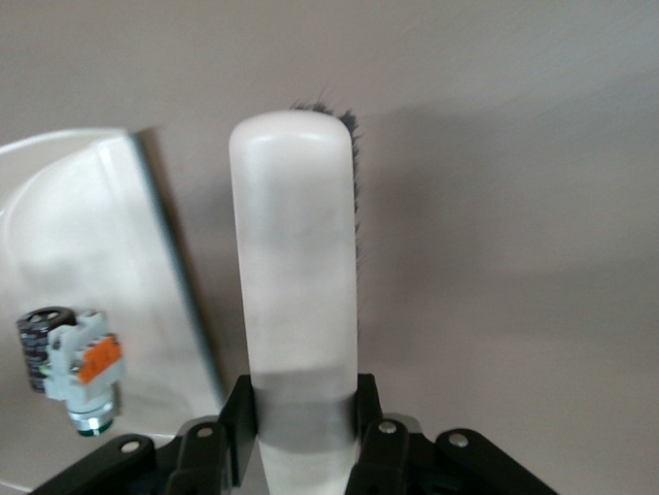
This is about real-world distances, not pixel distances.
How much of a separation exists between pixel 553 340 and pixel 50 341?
0.936 ft

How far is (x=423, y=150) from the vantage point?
0.205 meters

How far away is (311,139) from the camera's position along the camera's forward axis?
124mm

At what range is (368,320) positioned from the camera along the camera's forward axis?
236 mm

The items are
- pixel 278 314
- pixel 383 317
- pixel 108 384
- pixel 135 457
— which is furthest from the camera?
pixel 108 384

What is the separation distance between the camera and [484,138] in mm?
197

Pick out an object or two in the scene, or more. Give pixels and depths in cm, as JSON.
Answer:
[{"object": "brush", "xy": [296, 258], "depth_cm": 12.8}]

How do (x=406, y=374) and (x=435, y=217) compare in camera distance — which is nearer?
(x=435, y=217)

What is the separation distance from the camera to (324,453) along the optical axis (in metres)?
0.138

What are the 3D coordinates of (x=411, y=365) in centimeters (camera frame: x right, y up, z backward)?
(4.8, -7.0, -23.8)

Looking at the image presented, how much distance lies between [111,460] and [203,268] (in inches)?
5.97

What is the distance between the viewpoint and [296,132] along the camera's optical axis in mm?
123

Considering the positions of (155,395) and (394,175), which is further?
(155,395)

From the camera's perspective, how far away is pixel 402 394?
0.245m

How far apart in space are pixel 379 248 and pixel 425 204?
0.114ft

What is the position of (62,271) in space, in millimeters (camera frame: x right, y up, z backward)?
(-179, -15, -263)

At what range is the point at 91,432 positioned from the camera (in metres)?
0.261

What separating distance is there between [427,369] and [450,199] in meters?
0.102
